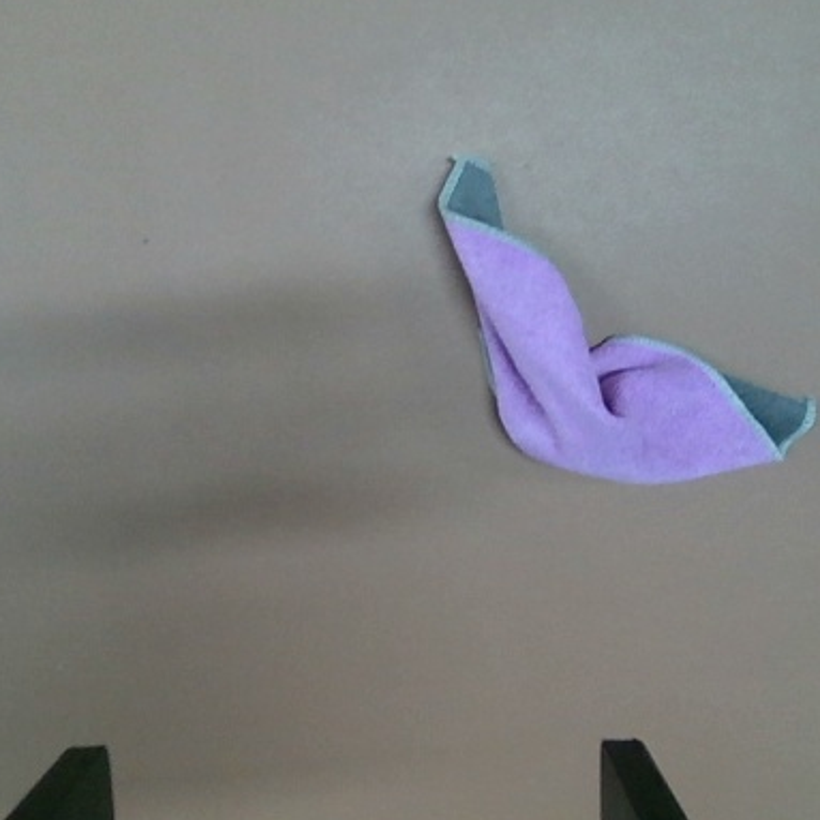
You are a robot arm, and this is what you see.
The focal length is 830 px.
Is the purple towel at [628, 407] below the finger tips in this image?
No.
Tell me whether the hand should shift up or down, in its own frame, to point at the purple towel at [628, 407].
Up.
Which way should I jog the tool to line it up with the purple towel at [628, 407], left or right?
Right.
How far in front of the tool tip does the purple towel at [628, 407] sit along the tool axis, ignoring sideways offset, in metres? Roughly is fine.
About 0.29 metres.
